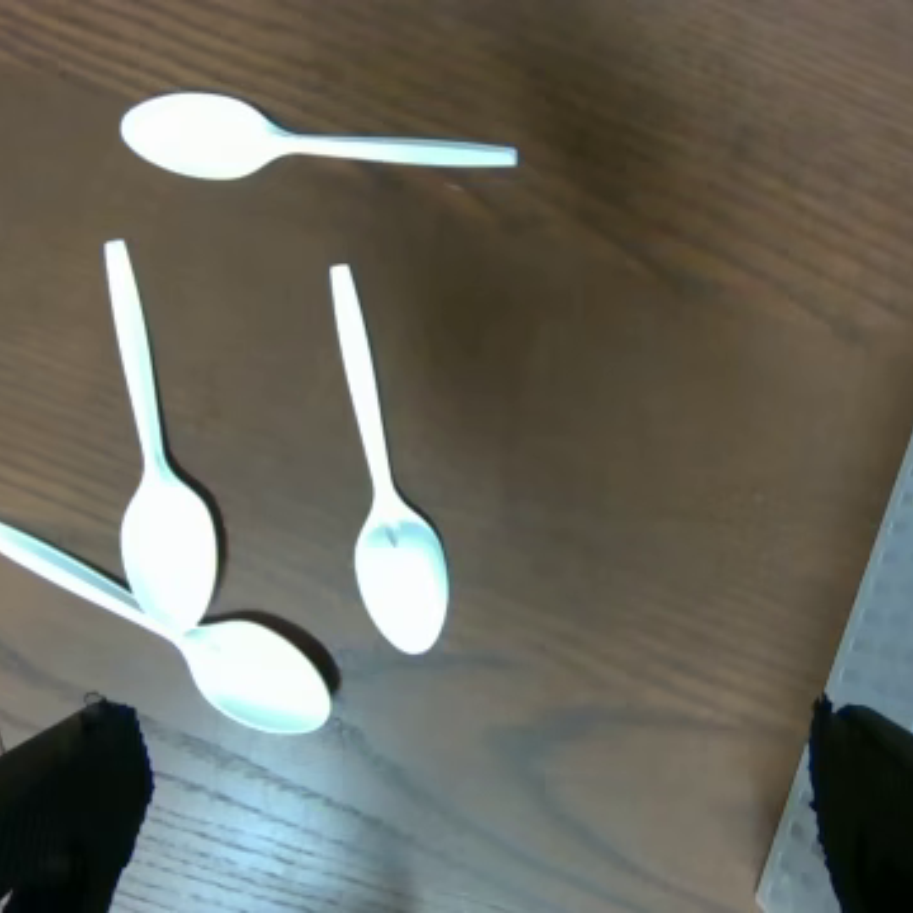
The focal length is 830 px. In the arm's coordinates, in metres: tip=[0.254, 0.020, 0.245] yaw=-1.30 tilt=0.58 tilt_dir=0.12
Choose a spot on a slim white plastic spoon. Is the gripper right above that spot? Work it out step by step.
Slim white plastic spoon: at (399, 559)
Going straight down, the gripper lands at: (410, 605)
Error right in the image ≈ -0.005 m
Error up in the image ≈ 0.019 m
Image right, in the arm's axes = (cos(yaw), sin(yaw)) = (cos(-1.30), sin(-1.30)) = (0.267, -0.964)
Image up, in the arm's axes = (-sin(yaw), cos(yaw)) = (0.964, 0.267)
Move = error right × image right + error up × image up = -0.005 × (0.267, -0.964) + 0.019 × (0.964, 0.267) = (0.017, 0.010) m
New position = tip + move = (0.254, 0.020) + (0.017, 0.010) = (0.271, 0.030) m
Length of the move = √(0.017² + 0.010²) = 0.01972 m
Lined up (within 0.02 m)? 0.01972 < 0.02, so yes
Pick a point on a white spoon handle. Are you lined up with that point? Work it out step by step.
White spoon handle: at (117, 265)
Going straight down, the gripper lands at: (410, 605)
Error right in the image ≈ -0.127 m
Error up in the image ≈ 0.143 m
Image right, in the arm's axes = (cos(yaw), sin(yaw)) = (cos(-1.30), sin(-1.30)) = (0.267, -0.964)
Image up, in the arm's axes = (-sin(yaw), cos(yaw)) = (0.964, 0.267)
Move = error right × image right + error up × image up = -0.127 × (0.267, -0.964) + 0.143 × (0.964, 0.267) = (0.104, 0.161) m
New position = tip + move = (0.254, 0.020) + (0.104, 0.161) = (0.358, 0.181) m
Length of the move = √(0.104² + 0.161²) = 0.192 m
Lined up (within 0.02 m)? 0.192 ≥ 0.02, so no
